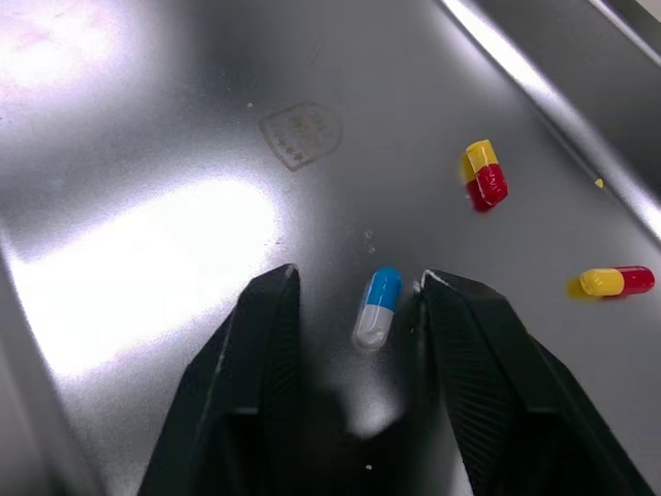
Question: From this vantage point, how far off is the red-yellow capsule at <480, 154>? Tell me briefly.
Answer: The depth is 116 mm.

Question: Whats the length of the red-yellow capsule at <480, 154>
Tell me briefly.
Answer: Somewhere around 19 mm.

